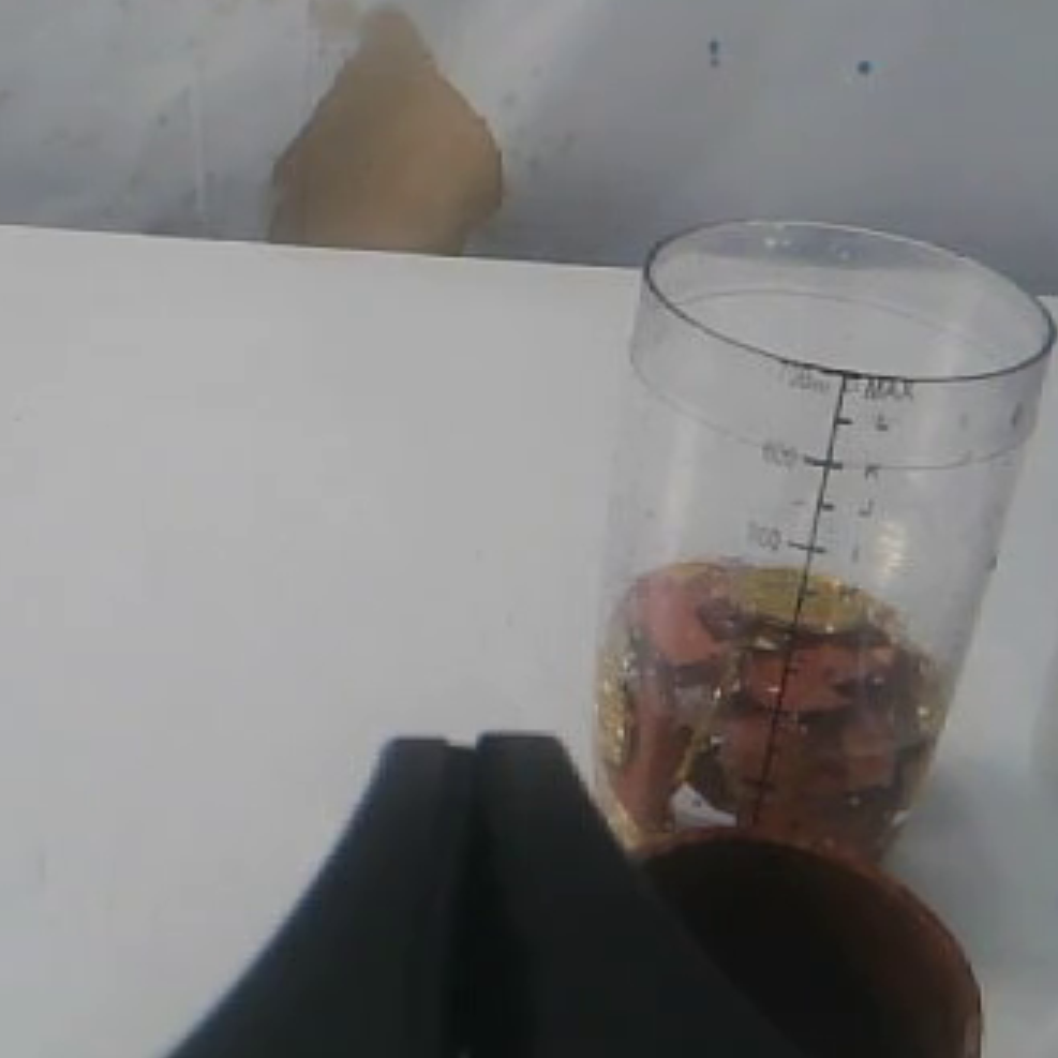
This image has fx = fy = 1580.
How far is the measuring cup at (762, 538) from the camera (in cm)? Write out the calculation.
Real span ≈ 8.1 cm
Edges: (613, 519), (993, 568)
Span in pixels = sqrt((993 - 613)^2 + (568 - 519)^2) = 383 px
Depth = focal length * real span / span in pixels = 1580 * 8.1 / 383 = 33.4 cm
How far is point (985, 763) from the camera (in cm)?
44.0
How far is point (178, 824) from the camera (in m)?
0.39
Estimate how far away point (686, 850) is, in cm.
28.7
